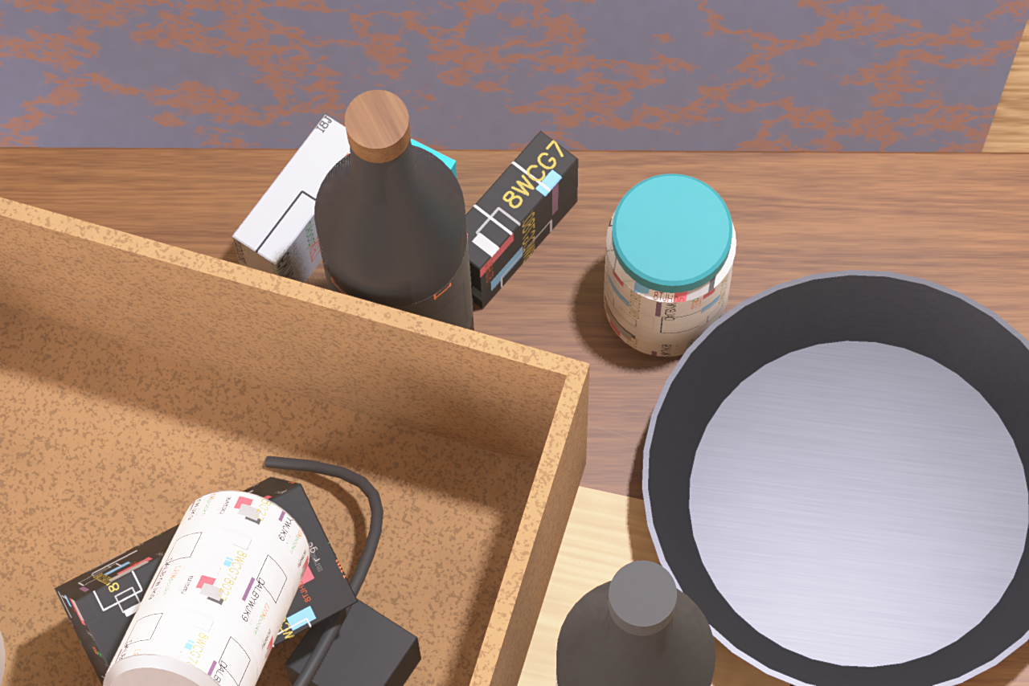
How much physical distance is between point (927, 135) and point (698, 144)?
0.19m

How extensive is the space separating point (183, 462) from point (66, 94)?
786 mm

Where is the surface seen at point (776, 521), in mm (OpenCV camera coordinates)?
(144, 98, 1619)

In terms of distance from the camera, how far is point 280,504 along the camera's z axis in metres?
1.50

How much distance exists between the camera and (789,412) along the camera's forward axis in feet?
5.38

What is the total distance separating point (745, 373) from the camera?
1644 millimetres

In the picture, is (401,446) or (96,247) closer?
(96,247)

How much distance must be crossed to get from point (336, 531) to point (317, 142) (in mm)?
214

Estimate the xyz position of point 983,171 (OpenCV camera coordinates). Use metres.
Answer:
(0.268, -0.098, 1.691)

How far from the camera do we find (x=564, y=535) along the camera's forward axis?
1.62 metres

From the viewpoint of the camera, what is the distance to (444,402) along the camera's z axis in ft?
5.18

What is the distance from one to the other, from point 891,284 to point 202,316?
1.236 ft

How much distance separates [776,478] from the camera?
5.337 ft

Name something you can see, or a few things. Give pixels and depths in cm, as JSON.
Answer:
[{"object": "jar", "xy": [668, 263], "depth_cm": 155.2}]

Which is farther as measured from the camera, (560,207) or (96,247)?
(560,207)

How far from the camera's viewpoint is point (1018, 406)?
1.62 metres

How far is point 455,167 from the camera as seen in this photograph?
167.2 centimetres

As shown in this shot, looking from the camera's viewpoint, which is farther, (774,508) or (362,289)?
(774,508)
